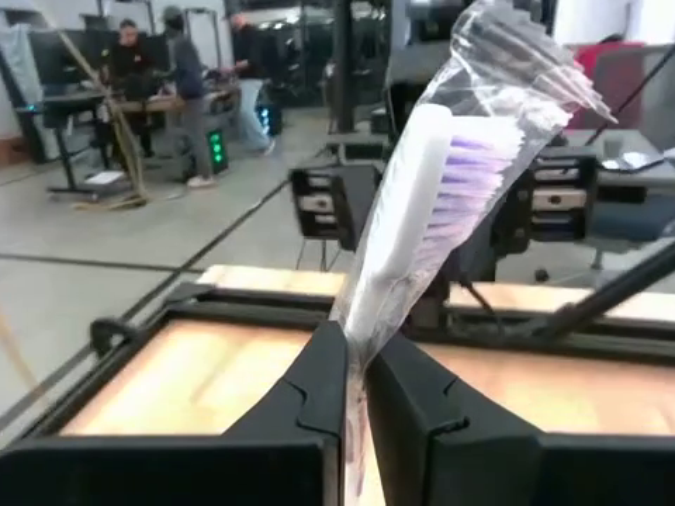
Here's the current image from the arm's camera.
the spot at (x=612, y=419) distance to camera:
0.46 m
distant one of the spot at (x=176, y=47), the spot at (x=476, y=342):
the spot at (x=176, y=47)
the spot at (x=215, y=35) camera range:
5.08 m
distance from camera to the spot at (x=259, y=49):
5.25 m
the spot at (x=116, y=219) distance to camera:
3.78 m
